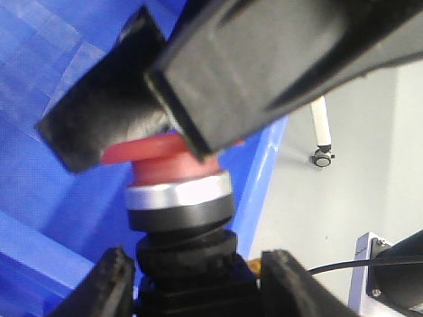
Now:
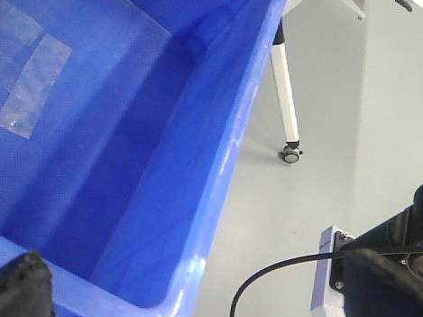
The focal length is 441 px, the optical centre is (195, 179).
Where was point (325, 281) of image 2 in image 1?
[361, 288]
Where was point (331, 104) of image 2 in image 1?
[364, 106]
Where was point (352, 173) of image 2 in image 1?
[386, 177]
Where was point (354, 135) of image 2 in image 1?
[389, 137]
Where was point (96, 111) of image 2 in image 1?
hidden
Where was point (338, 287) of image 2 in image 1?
[375, 295]
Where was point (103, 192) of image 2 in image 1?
hidden
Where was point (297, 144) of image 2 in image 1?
[328, 147]
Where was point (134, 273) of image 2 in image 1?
hidden
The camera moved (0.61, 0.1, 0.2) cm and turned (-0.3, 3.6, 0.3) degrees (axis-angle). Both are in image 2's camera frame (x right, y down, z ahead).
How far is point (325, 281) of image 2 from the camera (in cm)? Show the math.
Same point in image 1: (361, 288)
Lens distortion: small
Corrected for the turn = (361, 288) rotated by (0.3, -3.6, -0.3) degrees = (330, 282)
Parallax in x = 330 - 325 = 5 px, too small to triangulate
Depth by eye ≈ 50.4 cm
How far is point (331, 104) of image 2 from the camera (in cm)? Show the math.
Same point in image 1: (364, 106)
Lens distortion: small
Corrected for the turn = (364, 106) rotated by (0.3, -3.6, -0.3) degrees = (333, 104)
Parallax in x = 333 - 331 = 2 px, too small to triangulate
Depth by eye ≈ 205.2 cm
